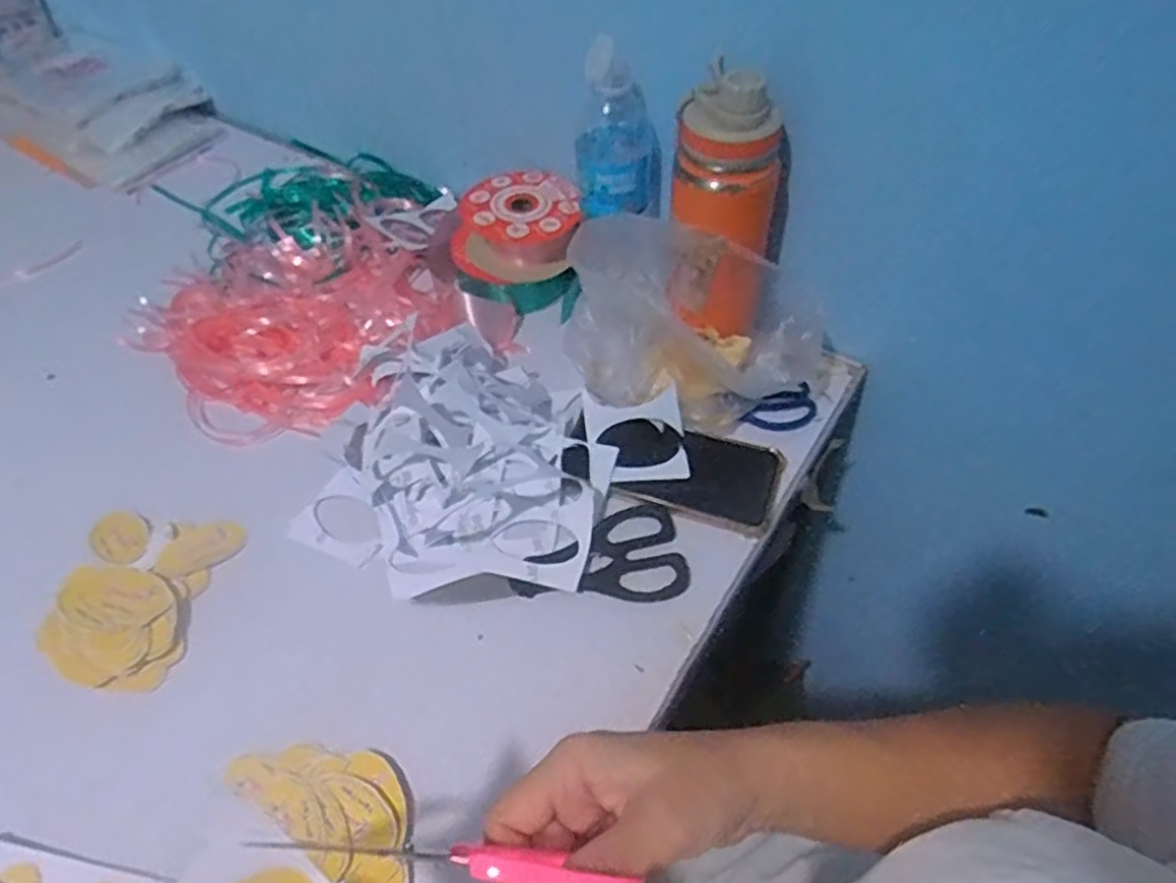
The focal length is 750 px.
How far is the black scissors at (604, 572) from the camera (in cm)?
54.6
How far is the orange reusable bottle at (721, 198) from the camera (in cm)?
56.1
